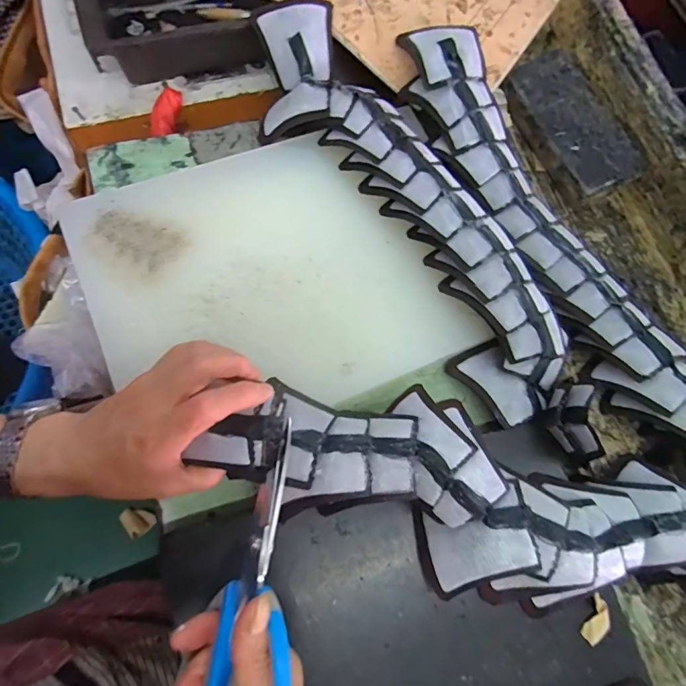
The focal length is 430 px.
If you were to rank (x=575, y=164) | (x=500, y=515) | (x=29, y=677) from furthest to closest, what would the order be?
(x=575, y=164) > (x=29, y=677) > (x=500, y=515)

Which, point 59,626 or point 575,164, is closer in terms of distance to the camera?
point 59,626

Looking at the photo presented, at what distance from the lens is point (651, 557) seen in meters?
0.31

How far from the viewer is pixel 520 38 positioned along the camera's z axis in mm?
443

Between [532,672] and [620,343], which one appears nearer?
[532,672]

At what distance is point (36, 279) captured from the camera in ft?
1.44

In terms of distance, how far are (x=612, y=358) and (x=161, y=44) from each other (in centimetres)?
50.8

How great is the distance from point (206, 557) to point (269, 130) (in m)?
0.37

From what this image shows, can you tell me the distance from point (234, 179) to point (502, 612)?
414 millimetres

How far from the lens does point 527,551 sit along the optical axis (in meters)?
0.27

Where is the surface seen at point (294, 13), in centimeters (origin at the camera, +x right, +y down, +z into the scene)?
(-4.6, -31.1, 40.7)

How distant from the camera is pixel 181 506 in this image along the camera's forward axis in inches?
13.15

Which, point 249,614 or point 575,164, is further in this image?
point 575,164

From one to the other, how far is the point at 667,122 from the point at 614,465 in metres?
0.33

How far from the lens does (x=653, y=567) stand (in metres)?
0.32

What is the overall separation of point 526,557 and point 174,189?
395mm

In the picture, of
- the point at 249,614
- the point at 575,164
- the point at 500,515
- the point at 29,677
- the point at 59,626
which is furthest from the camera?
the point at 575,164

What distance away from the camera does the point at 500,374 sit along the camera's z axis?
0.36 meters

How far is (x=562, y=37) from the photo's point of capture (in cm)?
50.5

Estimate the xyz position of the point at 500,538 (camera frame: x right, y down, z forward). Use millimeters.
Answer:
(99, 123, 271)

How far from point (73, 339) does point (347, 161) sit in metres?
0.30

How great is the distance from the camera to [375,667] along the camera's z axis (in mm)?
290

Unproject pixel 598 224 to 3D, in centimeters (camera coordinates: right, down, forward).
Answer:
(27.1, -12.5, 45.7)
